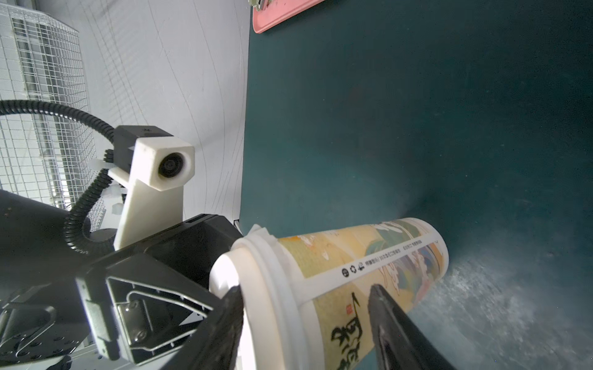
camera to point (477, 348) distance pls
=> about 171 mm
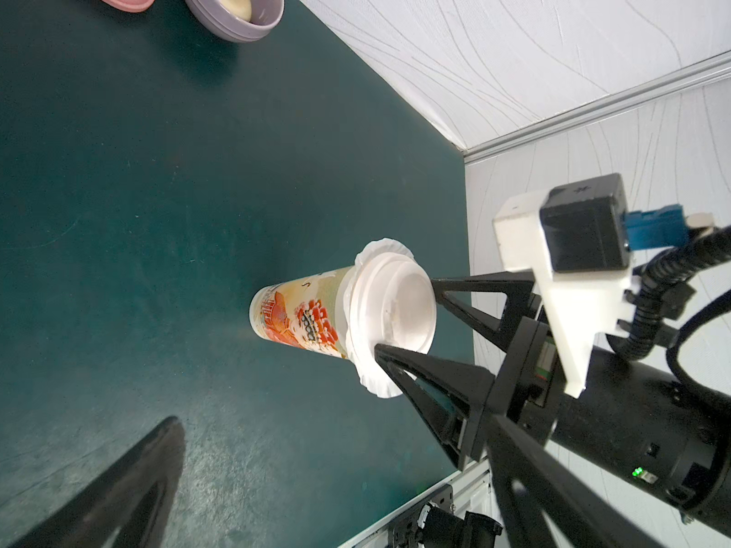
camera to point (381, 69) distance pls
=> about 577 mm
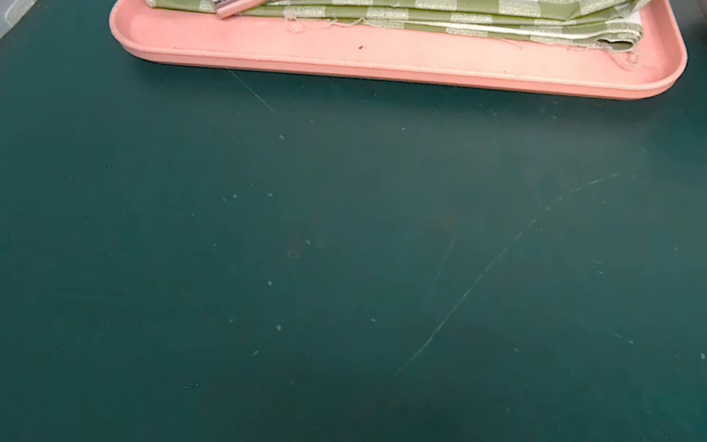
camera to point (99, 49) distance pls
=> about 303 mm
